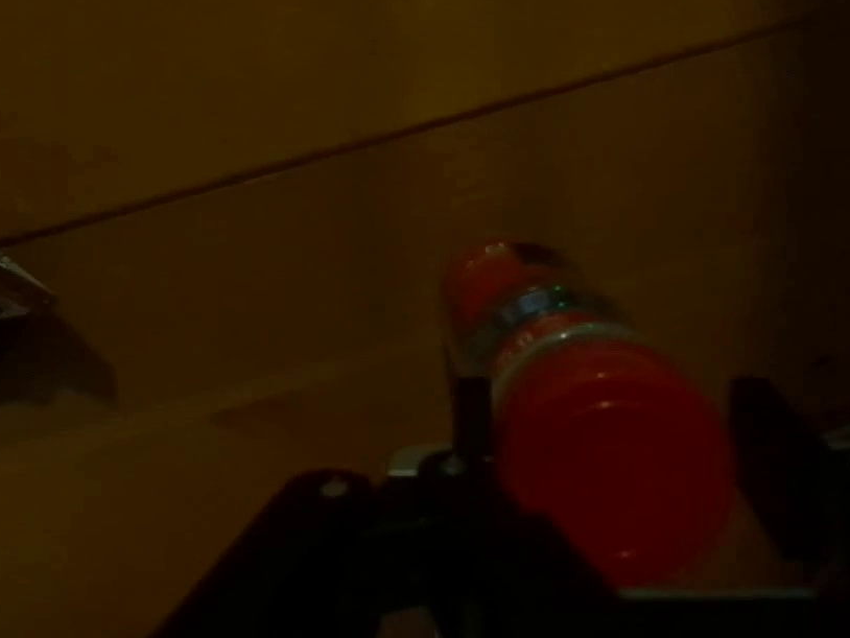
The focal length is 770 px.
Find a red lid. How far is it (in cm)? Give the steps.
Location: (610, 433)
Edges: (521, 370), (715, 537)
Span in pixels = √((715 − 521)² + (537 − 370)²) = 256 px
Real span ≈ 5.2 cm
Depth = focal length × real span ÷ span in pixels = 770 × 5.2 ÷ 256 = 15.6 cm
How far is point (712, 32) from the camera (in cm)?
26.6
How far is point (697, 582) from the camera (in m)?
0.34
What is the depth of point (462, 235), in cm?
27.9
